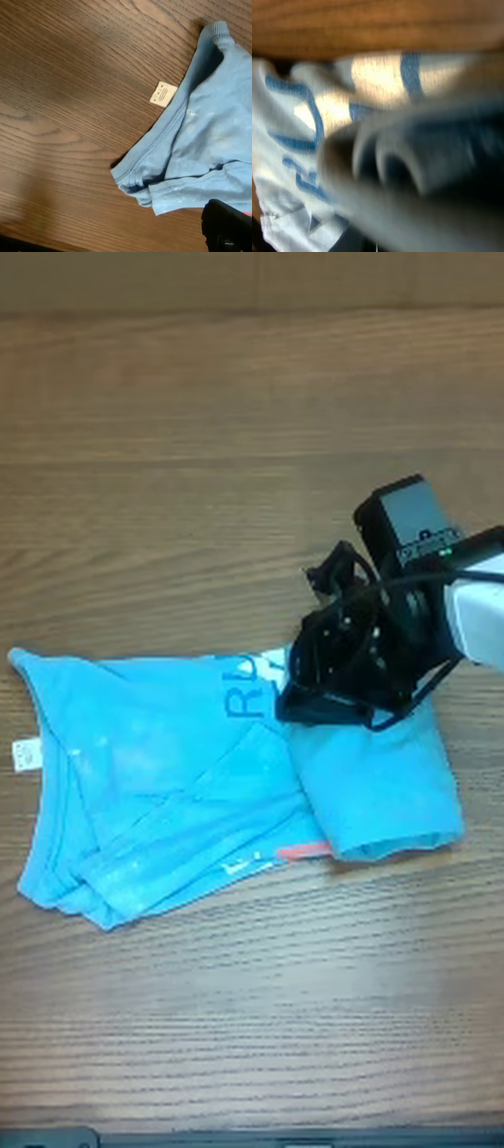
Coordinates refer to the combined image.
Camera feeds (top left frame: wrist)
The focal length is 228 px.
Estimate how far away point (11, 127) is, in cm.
26.2
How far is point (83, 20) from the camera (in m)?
0.217
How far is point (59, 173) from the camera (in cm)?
29.9
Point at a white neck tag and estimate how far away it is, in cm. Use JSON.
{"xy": [164, 94], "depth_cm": 25.8}
